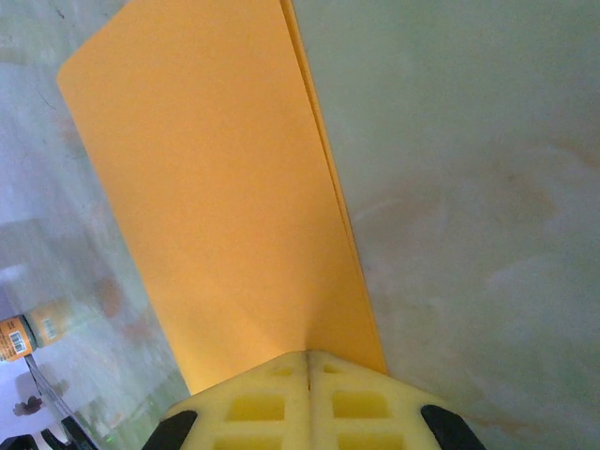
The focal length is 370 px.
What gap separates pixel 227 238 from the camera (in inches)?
4.02

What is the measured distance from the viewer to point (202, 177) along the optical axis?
0.101 metres

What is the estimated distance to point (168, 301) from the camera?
0.143m

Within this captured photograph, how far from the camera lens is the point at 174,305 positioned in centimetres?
14.0

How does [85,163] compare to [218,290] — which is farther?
[85,163]

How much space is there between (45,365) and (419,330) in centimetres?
56.1

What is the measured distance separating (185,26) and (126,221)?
8.7 centimetres

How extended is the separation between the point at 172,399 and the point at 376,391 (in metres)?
0.142

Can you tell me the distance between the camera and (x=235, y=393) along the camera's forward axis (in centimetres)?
7.0

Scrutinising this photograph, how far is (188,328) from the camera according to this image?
13.8 centimetres

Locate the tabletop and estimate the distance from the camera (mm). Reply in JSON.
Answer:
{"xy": [469, 187], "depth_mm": 56}

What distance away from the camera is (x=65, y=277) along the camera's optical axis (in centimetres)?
24.6

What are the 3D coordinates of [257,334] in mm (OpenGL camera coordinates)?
(-13, -32, -107)

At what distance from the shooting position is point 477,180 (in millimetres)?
55

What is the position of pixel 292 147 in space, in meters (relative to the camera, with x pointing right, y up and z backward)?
(-0.002, 0.016, -0.077)

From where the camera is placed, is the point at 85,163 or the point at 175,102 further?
the point at 85,163

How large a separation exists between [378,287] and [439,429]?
0.087ft

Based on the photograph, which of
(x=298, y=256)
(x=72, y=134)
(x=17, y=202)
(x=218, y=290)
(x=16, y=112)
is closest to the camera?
(x=298, y=256)
